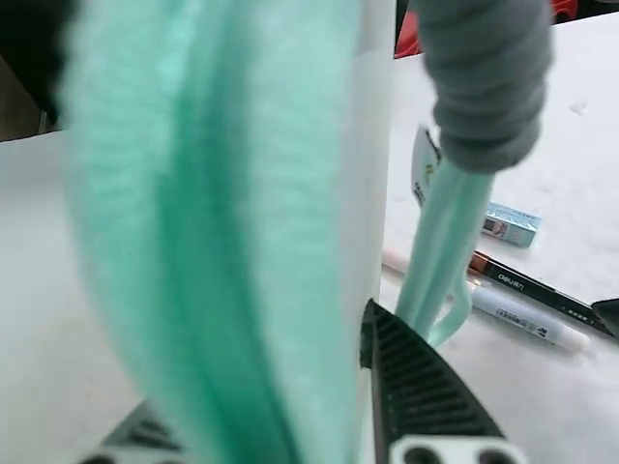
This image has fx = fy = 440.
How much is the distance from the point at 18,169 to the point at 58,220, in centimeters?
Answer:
My estimate is 9.5 centimeters.
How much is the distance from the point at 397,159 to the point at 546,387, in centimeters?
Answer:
My estimate is 19.5 centimeters.
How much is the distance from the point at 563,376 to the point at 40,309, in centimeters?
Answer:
My estimate is 31.5 centimeters.
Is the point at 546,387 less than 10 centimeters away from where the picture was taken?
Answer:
No.
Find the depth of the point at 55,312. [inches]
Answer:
The point at 55,312 sits about 11.3 inches away.
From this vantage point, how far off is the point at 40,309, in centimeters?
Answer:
I'd estimate 28.9 centimeters.
